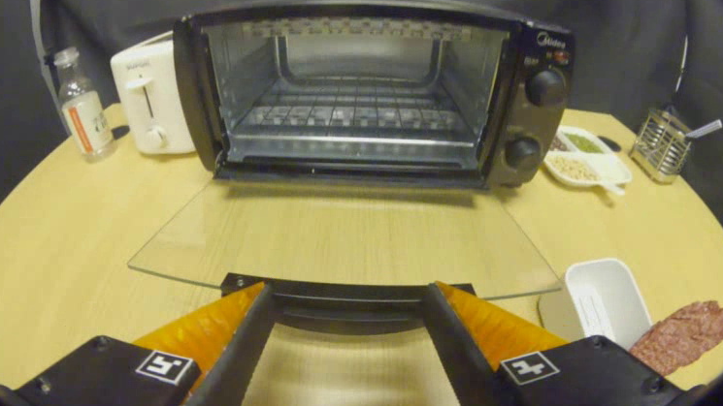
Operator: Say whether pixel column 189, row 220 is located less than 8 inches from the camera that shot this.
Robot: no
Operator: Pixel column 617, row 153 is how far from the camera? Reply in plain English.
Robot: It's 15.1 inches away.
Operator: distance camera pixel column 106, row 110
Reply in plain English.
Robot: 19.3 inches or so.
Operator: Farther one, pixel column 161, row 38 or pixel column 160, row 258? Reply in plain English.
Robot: Probably pixel column 161, row 38.
